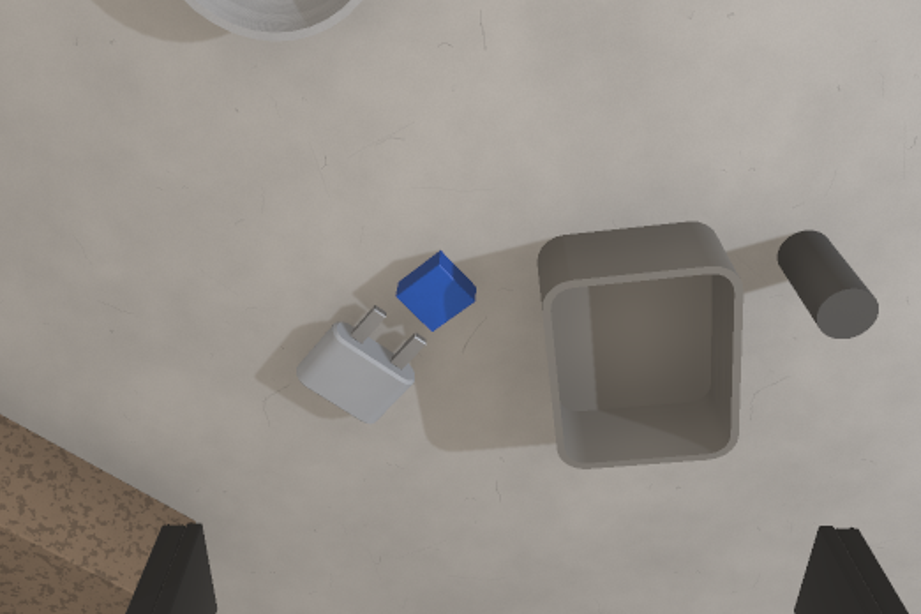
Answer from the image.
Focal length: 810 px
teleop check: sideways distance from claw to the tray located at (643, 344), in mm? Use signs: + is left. -77
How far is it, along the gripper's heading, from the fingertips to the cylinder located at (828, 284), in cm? 17.2
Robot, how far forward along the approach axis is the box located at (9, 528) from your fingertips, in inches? 7.0
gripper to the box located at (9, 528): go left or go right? left
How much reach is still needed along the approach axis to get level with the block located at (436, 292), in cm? 20.7
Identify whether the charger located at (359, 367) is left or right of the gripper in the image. left
